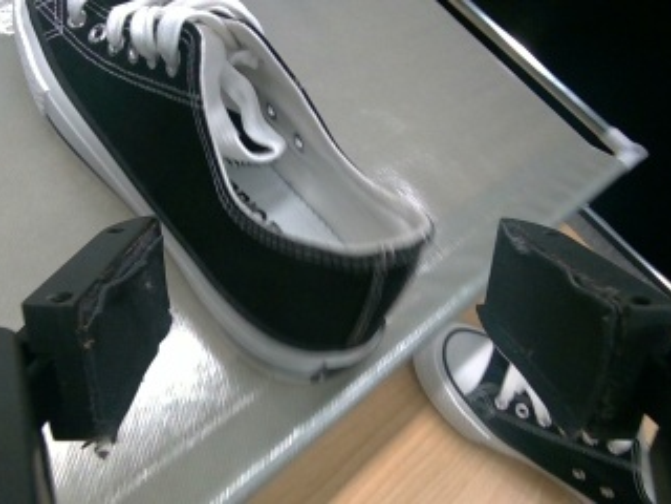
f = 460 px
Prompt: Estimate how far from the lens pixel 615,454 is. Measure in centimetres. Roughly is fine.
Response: 36 cm

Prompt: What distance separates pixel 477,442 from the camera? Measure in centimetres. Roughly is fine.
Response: 39 cm

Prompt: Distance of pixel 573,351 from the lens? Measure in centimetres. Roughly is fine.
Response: 8 cm

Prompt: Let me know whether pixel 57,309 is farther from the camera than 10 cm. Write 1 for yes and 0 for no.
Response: 0

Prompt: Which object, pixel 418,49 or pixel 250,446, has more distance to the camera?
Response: pixel 418,49

